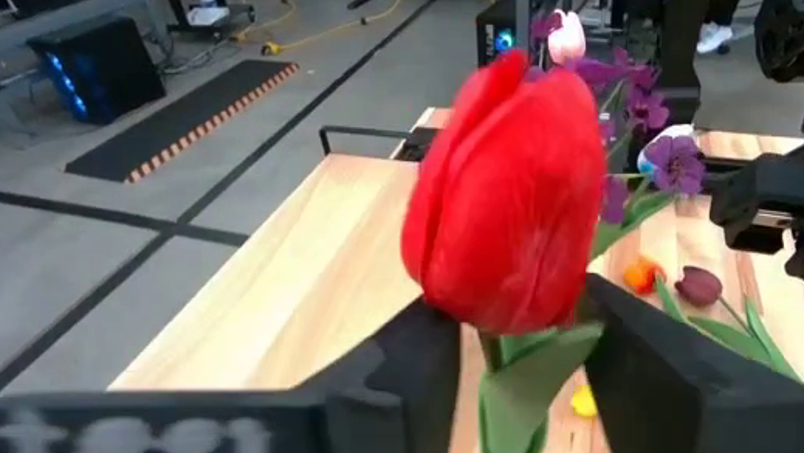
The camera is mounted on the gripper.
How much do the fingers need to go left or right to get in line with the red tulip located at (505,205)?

Approximately 5 millimeters left.

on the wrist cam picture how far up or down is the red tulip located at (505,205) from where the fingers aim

Moving 29 millimeters up aligns it.

